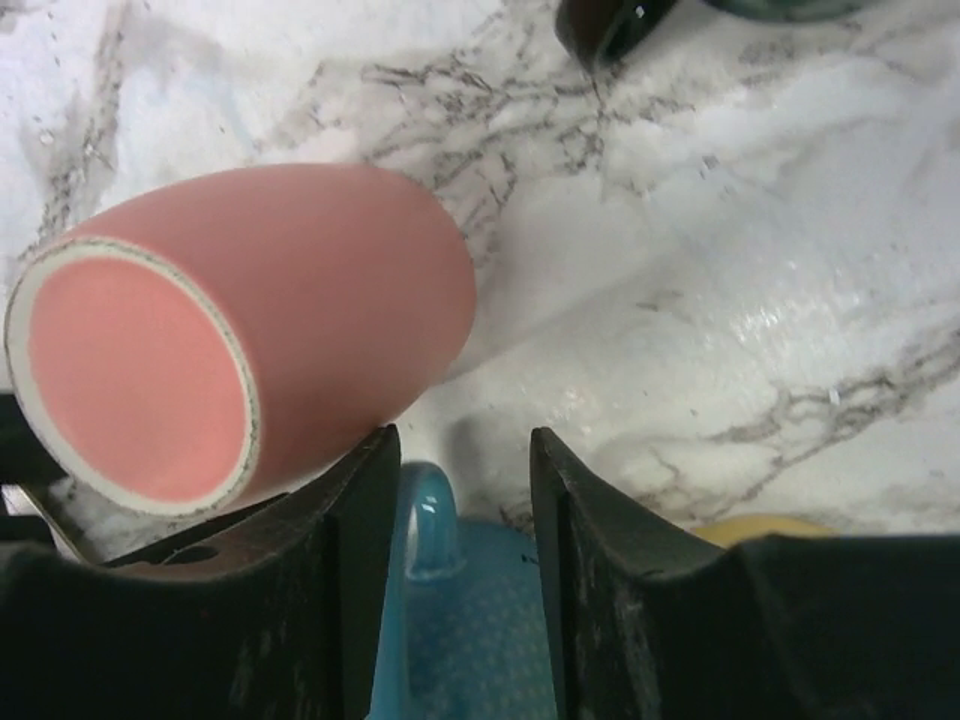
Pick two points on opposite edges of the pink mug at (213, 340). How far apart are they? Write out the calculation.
Actual size ~ 11.8 cm
Endpoints: (32, 425), (456, 227)
Size in the image = sqrt((456 - 32)**2 + (425 - 227)**2) = 468 px
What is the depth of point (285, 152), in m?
0.195
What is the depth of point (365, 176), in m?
0.166
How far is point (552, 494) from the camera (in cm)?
10.0
